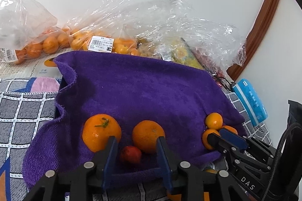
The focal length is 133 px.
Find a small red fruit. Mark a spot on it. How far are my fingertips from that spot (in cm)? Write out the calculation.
Where the fingertips would meet: pixel (136, 140), depth: about 13.1 cm
Small red fruit: pixel (130, 154), depth: about 13.4 cm
Ahead = object depth - fingertip depth = 13.4 - 13.1 = 0.3 cm
Right of the fingertips: about -0.6 cm
Down from the fingertips: about 1.6 cm
Straight-line distance = sqrt(ahead^2 + right^2 + down^2) = sqrt(0.3^2 + (-0.6)^2 + 1.6^2) = 1.7 cm
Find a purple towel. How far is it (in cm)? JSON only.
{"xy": [138, 95], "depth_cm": 22.3}
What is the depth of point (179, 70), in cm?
28.2
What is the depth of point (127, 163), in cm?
13.6
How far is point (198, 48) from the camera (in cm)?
30.9
